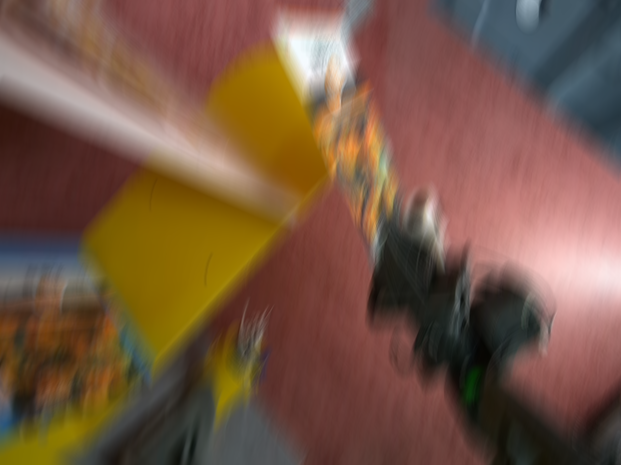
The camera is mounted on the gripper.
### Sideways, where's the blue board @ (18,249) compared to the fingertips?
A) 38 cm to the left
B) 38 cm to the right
A

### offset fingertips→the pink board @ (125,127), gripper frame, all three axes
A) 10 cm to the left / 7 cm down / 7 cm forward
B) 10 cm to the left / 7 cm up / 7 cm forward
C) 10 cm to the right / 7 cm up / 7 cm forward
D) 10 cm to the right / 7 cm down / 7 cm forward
B

